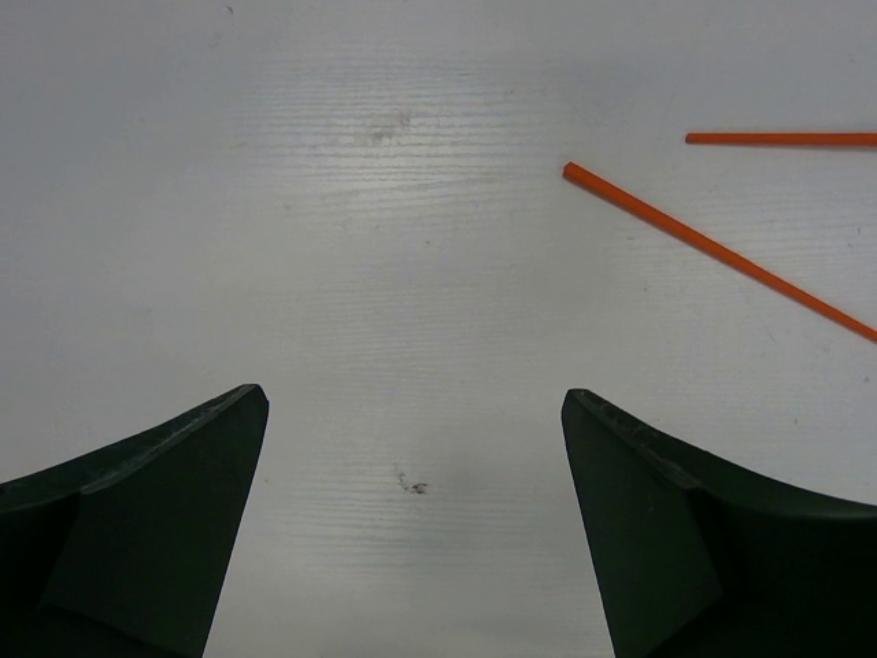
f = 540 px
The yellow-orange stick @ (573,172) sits 169 millimeters from the gripper's fingertips.
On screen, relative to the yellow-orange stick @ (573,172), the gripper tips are lower.
